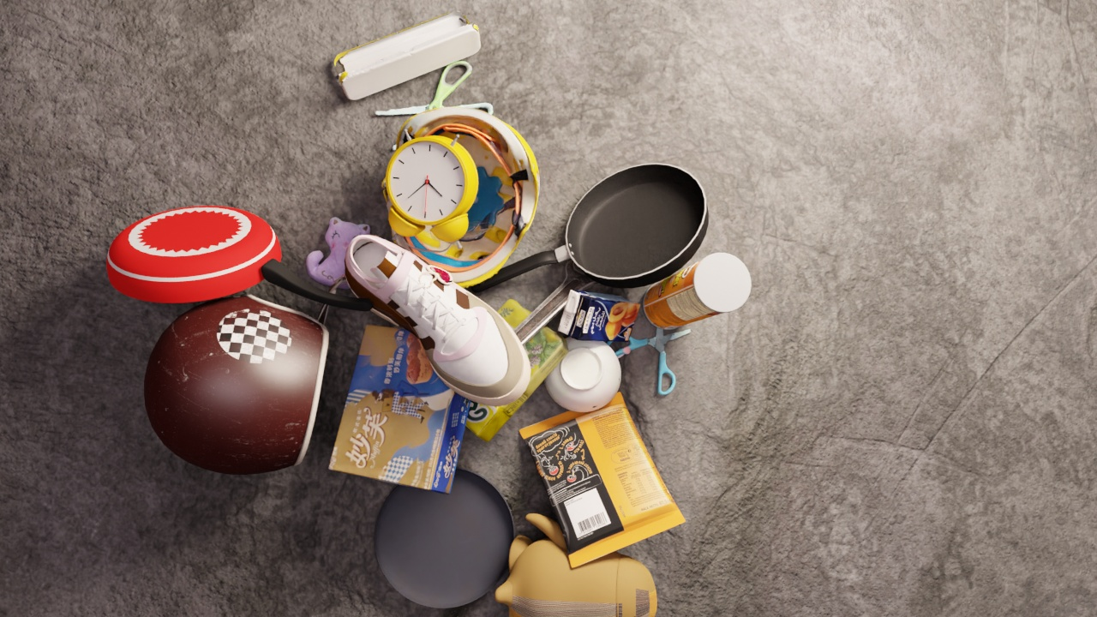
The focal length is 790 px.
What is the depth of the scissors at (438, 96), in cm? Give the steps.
Opposite edges: (374, 112), (493, 109)
Actual span across the view: about 17.5 cm
Span in the image = sqrt((493 - 374)^2 + (112 - 109)^2) = 119 px
Depth = focal length * actual span / span in the image = 790 * 17.5 / 119 = 116.2 cm
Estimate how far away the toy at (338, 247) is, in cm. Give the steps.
Opposite edges: (353, 222), (318, 282)
Actual span across the view: about 9.9 cm
Span in the image = sqrt((353 - 318)^2 + (282 - 222)^2) = 69 px
Depth = focal length * actual span / span in the image = 790 * 9.9 / 69 = 113.3 cm
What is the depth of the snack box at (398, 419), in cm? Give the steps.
Opposite edges: (407, 331), (373, 479)
Actual span across the view: about 20.5 cm
Span in the image = sqrt((407 - 373)^2 + (479 - 331)^2) = 152 px
Depth = focal length * actual span / span in the image = 790 * 20.5 / 152 = 106.5 cm
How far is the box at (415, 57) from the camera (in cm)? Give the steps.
Opposite edges: (337, 81), (478, 27)
Actual span across the view: about 21.6 cm
Span in the image = sqrt((478 - 337)^2 + (81 - 27)^2) = 151 px
Depth = focal length * actual span / span in the image = 790 * 21.6 / 151 = 113.0 cm
